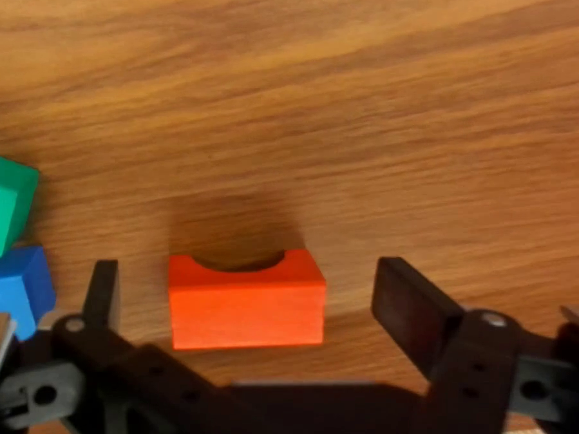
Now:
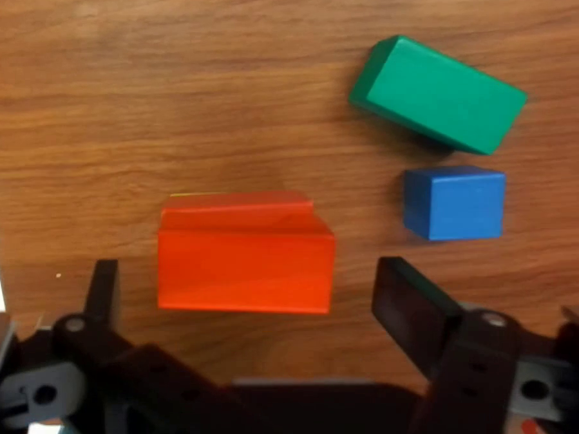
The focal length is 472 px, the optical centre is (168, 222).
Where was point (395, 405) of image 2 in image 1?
on the gripper
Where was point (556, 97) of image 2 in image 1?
[114, 168]
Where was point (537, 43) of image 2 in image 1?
[75, 111]
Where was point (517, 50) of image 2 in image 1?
[56, 120]
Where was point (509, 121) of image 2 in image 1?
[6, 222]
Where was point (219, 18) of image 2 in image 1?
out of view
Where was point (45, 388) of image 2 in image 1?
on the gripper
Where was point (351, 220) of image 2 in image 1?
out of view
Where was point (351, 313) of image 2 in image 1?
out of view
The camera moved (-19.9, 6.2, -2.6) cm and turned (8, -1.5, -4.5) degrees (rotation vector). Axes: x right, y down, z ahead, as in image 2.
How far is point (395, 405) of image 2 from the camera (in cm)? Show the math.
Match in image 1: it moves with the camera, so can't triangulate
Depth ≈ 8.9 cm
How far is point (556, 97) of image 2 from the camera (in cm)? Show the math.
Match in image 1: (114, 168)
Lens distortion: small
Corrected for the turn = (114, 168) rotated by (-8, 1.5, 4.5) degrees = (129, 231)
Parallax in x = 129 - 556 = -427 px
Pixels from centre = 129 - 168 = -39 px
Depth = (focal length · move right - pixels from centre · move ahead) / parallax = (472 · (-19.9) - (-39) · (-2.6)) / (-427) = (-9392.8 - 101.4) / (-427) = -9494.2 / (-427) = 22.2 cm
